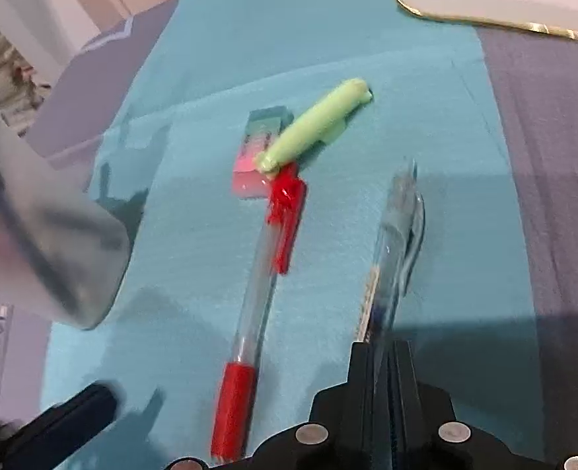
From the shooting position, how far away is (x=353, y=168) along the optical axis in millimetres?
174

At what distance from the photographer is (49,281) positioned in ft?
0.552

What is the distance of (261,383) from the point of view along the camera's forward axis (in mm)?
148

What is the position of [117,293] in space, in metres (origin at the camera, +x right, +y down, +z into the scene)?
(-0.092, 0.029, 0.201)

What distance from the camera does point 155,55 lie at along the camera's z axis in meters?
0.306

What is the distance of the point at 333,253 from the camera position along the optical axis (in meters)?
0.160

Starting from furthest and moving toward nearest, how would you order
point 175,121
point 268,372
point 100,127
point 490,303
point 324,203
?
1. point 100,127
2. point 175,121
3. point 324,203
4. point 268,372
5. point 490,303

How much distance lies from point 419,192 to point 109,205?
0.182 metres

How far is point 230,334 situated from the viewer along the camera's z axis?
0.535 ft

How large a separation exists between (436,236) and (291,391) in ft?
0.260

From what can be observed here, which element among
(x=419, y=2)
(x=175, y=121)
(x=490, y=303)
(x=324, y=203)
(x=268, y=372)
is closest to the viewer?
(x=490, y=303)

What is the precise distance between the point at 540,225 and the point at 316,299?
0.090 meters

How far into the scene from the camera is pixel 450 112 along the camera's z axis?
0.167 metres

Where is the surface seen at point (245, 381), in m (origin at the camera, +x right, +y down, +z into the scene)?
(-0.018, 0.054, 0.144)

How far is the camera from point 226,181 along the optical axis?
201mm

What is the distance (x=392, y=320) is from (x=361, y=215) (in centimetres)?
4.6

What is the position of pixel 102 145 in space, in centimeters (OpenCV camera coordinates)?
(-13.9, -6.4, 27.2)

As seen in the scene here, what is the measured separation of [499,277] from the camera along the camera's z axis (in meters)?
0.129

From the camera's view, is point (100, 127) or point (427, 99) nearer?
point (427, 99)

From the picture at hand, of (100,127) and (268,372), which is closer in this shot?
(268,372)

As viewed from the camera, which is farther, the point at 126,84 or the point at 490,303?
the point at 126,84

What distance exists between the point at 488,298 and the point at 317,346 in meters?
0.064

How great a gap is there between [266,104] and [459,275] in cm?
14.0
